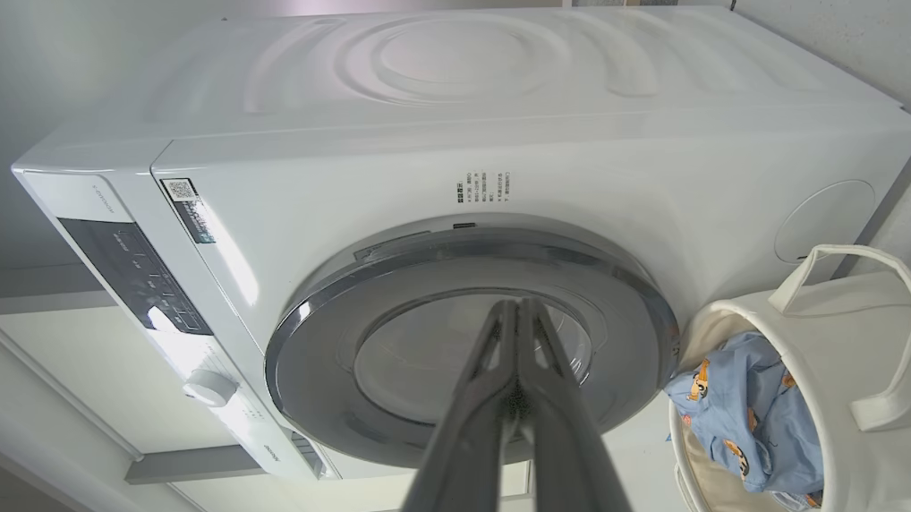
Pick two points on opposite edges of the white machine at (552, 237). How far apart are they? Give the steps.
Real size ≈ 81.1 cm
Edge pixels: (82, 257), (865, 224)
Apparent size = √((865 - 82)² + (257 - 224)²) = 784 px
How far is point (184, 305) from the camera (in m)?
0.447
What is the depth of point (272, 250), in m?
0.409
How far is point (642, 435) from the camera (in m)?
0.764
